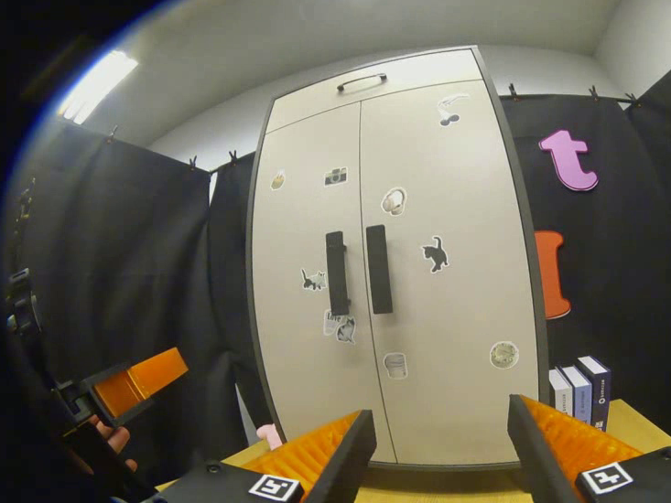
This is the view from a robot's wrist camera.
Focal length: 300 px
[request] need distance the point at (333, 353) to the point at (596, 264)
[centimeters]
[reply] 74.6 centimeters
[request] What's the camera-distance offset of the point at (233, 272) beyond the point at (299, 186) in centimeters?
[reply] 42.8 centimeters
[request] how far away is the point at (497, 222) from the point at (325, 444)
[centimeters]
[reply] 33.6 centimeters
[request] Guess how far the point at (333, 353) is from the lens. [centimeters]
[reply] 40.6 centimeters
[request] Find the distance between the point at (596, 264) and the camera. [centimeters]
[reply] 56.7 centimeters
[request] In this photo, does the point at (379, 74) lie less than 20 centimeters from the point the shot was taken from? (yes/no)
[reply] no
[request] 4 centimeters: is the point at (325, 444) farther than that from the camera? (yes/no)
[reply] yes
